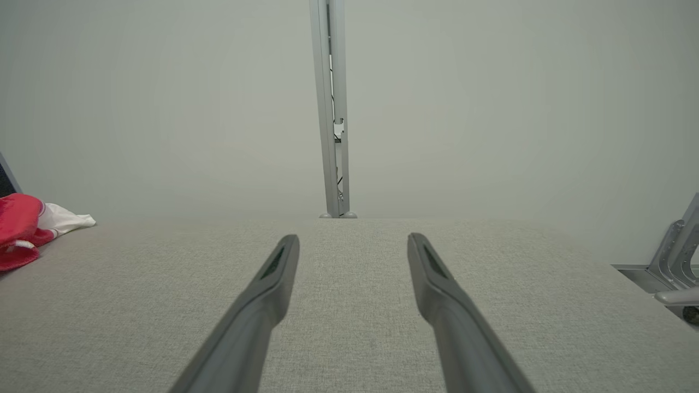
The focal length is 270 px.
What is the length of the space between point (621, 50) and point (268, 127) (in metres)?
0.857

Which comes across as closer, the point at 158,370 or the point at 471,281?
the point at 158,370

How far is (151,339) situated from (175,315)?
0.030 metres

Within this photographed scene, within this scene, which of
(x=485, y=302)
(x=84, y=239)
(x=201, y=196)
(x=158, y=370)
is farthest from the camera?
(x=201, y=196)

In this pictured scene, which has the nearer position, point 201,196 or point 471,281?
point 471,281

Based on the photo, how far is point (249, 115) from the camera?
69.3 cm

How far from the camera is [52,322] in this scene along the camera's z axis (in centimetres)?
26.8

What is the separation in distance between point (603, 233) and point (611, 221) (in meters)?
0.042

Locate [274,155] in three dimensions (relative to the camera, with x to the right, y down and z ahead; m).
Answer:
(-0.203, -0.170, 0.733)

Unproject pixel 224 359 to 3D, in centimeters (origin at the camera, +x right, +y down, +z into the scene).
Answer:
(-2.8, 3.2, 6.0)

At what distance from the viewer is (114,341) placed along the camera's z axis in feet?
0.805

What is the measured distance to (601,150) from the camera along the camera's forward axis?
0.669 m

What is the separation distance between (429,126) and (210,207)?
0.667m

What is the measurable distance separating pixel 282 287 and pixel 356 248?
0.304m

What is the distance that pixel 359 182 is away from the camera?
0.764m

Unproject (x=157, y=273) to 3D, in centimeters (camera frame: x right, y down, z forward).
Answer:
(-24.4, 7.1, 33.8)

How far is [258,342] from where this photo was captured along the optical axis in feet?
0.231

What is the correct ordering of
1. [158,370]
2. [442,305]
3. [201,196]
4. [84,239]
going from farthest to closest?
[201,196], [84,239], [158,370], [442,305]

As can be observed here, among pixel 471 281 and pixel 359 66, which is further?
pixel 359 66

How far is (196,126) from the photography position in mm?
710

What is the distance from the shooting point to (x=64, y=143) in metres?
0.747

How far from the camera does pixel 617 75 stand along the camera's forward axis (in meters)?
0.595

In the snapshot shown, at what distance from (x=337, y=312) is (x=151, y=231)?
1.280 ft
